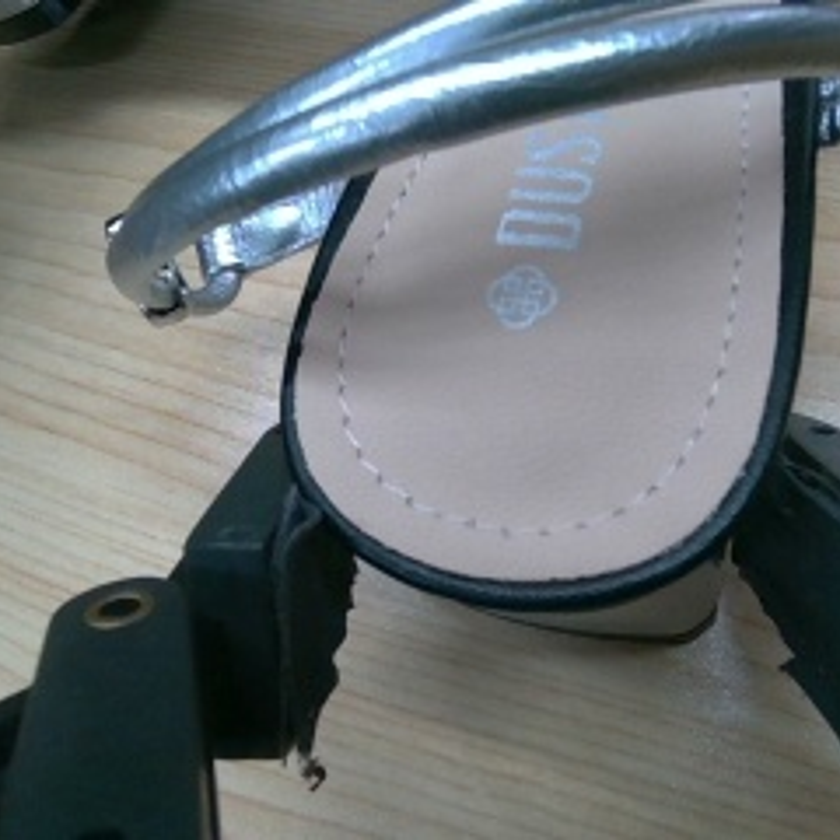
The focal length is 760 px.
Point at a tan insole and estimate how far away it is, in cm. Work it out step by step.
Position in the image: (530, 376)
Edge pixels: (306, 332), (775, 332)
Size in pixels = 775 - 306 = 469 px
Physical size ~ 4.8 cm
Distance from the camera = focal length * physical size / size in pixels = 760 * 4.8 / 469 = 7.8 cm
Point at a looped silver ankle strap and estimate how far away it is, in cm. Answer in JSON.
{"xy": [495, 64], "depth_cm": 5.3}
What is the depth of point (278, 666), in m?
0.07
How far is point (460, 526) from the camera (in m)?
0.07
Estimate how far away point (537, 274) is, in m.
0.08
